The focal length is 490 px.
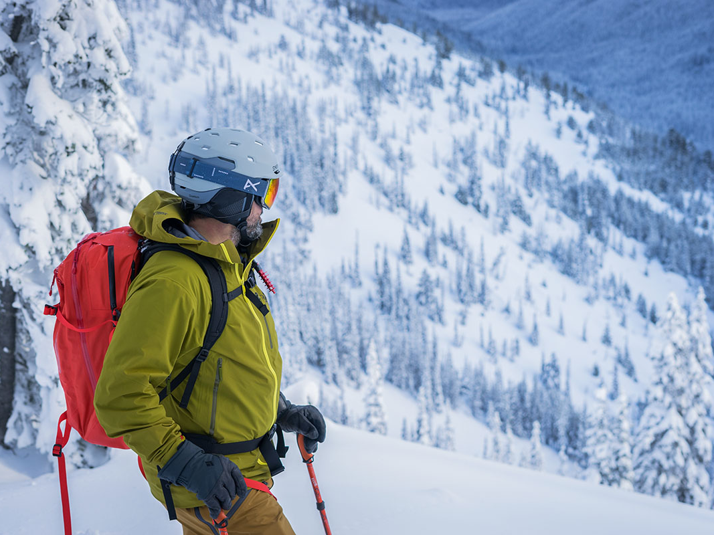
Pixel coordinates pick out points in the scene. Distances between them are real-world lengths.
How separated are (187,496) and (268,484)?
50 cm

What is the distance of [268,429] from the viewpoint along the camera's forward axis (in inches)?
96.8

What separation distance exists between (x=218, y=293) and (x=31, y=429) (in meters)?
8.48

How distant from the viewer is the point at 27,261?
7791 mm

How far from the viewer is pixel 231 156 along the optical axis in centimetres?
247

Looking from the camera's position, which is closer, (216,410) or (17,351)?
(216,410)

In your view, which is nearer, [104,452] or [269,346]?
[269,346]

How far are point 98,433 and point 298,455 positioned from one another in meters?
4.89

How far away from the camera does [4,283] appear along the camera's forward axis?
312 inches

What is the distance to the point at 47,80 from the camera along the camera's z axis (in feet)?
24.3

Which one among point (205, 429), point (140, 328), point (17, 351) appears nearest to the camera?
point (140, 328)

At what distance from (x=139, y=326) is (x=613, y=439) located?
93.7ft

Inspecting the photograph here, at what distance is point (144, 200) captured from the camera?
231cm

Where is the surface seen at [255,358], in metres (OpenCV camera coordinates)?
(-0.48, 0.43, 2.30)

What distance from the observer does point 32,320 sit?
26.0 ft

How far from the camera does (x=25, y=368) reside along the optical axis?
8.75 m

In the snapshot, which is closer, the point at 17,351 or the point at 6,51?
the point at 6,51

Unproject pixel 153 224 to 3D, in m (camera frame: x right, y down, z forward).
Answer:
(-0.88, -0.19, 2.11)

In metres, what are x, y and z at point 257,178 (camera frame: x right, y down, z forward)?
(-0.51, -0.46, 2.51)

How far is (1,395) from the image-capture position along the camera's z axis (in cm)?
860

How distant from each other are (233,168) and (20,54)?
7.42m

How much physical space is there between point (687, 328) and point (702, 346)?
0.88 m

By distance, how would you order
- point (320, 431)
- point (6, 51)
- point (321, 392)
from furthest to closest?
point (321, 392), point (6, 51), point (320, 431)
